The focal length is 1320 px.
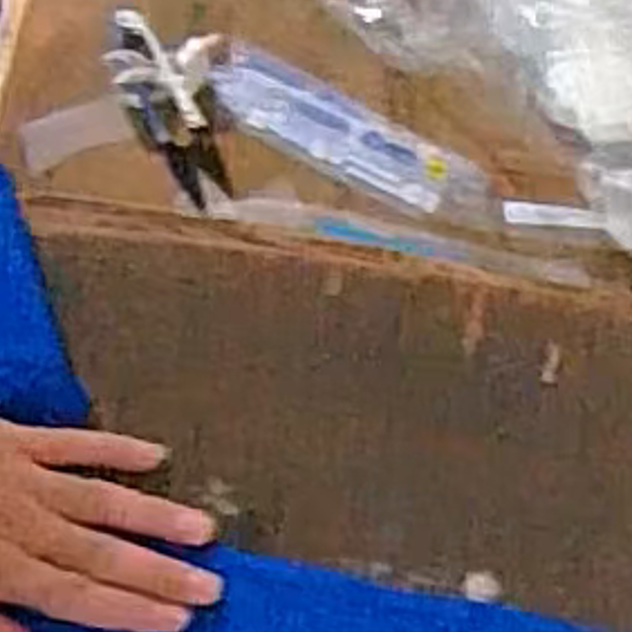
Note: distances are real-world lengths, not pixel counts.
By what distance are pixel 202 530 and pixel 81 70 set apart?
0.273 metres

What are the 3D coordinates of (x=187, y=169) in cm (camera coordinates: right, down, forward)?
(-6.9, -7.9, 70.0)

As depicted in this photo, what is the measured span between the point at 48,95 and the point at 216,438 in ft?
0.757

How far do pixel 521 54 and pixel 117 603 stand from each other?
359 millimetres

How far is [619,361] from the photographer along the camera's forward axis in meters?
0.642

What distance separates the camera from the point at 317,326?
0.636 metres

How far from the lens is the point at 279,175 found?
0.706 metres

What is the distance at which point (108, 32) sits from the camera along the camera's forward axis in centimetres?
72.3

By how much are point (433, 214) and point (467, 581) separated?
19.9 centimetres

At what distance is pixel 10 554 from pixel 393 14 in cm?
32.5

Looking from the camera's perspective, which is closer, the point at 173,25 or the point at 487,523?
the point at 487,523

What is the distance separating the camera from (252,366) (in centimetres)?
62.5

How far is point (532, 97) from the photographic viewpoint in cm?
71.4

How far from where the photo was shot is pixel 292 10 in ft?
2.370

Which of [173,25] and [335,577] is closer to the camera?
[335,577]

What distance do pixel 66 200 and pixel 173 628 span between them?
228 millimetres

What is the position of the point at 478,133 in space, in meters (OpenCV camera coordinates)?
(0.086, -0.098, 0.713)

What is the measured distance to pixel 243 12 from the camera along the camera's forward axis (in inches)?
28.56

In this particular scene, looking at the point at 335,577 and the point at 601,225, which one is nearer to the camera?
the point at 335,577

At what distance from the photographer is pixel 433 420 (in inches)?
24.78

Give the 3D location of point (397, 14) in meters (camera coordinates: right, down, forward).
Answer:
(0.041, -0.153, 0.667)
